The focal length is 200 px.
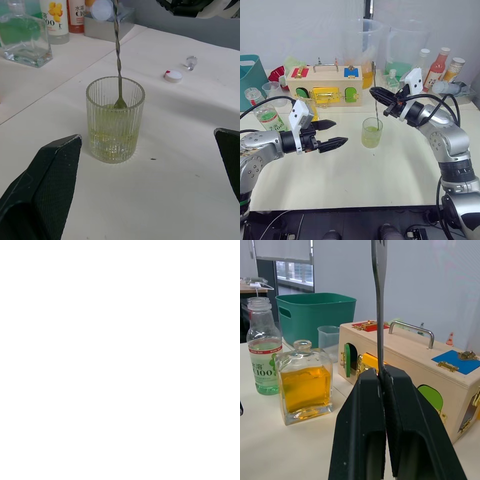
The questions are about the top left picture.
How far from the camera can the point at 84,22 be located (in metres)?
0.555

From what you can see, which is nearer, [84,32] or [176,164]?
[176,164]

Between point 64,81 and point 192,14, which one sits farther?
point 64,81

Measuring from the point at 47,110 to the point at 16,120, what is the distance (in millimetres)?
48

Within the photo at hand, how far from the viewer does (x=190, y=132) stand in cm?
31.6

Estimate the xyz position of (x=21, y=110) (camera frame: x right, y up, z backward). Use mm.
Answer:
(-163, 15, -335)

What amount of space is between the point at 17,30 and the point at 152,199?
1.288 ft

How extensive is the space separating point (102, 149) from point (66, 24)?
1.309ft

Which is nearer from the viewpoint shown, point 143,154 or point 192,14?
point 192,14

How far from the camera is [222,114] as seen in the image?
0.355m

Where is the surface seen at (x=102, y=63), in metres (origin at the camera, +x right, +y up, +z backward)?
(-0.042, 0.133, -0.470)

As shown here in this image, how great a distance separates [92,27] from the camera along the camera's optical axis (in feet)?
1.805

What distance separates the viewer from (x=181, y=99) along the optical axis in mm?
380

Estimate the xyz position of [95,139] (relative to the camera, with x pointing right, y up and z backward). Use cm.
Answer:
(-3.0, -2.4, -24.4)

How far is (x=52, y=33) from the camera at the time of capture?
19.67 inches

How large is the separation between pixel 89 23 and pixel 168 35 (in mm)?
262

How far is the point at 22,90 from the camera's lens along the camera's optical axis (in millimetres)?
373

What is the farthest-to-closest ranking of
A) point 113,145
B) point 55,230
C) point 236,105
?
1. point 236,105
2. point 113,145
3. point 55,230

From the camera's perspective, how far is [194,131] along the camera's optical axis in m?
0.316

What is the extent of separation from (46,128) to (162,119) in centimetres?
18.7

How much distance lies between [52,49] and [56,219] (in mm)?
503

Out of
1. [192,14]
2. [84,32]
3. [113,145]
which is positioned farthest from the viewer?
[84,32]

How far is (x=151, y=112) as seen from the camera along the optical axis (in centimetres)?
34.6
